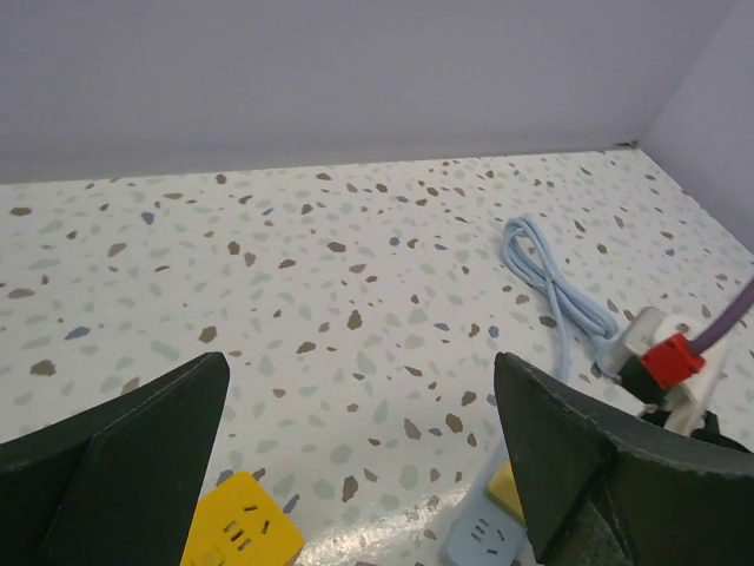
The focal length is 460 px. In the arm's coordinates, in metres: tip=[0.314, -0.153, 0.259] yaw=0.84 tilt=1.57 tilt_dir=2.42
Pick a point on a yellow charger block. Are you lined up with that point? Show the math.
Yellow charger block: pixel (239, 527)
Going straight down, the gripper lands at: (314, 545)
Offset right in the picture ≈ -0.045 m
Offset up in the picture ≈ -0.012 m (as if seen from straight overhead; perspective puts the point's pixel above the landing spot)
Picture right, in the arm's axes = (cos(yaw), sin(yaw)) = (cos(0.84), sin(0.84)) = (0.667, 0.745)
Picture up, in the arm's axes = (-sin(yaw), cos(yaw)) = (-0.745, 0.667)
Move = offset right × picture right + offset up × picture up = -0.045 × (0.667, 0.745) + (-0.012) × (-0.745, 0.667) = (-0.021, -0.042) m
Goal = tip + move = (0.314, -0.153) + (-0.021, -0.042) = (0.293, -0.195) m
Length of the move = √((-0.021)² + (-0.042)²) = 0.047 m
Lined up (within 0.02 m)? 0.047 ≥ 0.02, so no
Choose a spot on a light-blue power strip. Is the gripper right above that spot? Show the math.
Light-blue power strip: pixel (485, 537)
Going straight down, the gripper lands at: (314, 545)
Offset right in the picture ≈ 0.122 m
Offset up in the picture ≈ 0.003 m
Picture right, in the arm's axes = (cos(yaw), sin(yaw)) = (cos(0.84), sin(0.84)) = (0.667, 0.745)
Picture up, in the arm's axes = (-sin(yaw), cos(yaw)) = (-0.745, 0.667)
Move = offset right × picture right + offset up × picture up = 0.122 × (0.667, 0.745) + 0.003 × (-0.745, 0.667) = (0.079, 0.093) m
Goal = tip + move = (0.314, -0.153) + (0.079, 0.093) = (0.393, -0.060) m
Length of the move = √(0.079² + 0.093²) = 0.122 m
Lined up (within 0.02 m)? 0.122 ≥ 0.02, so no
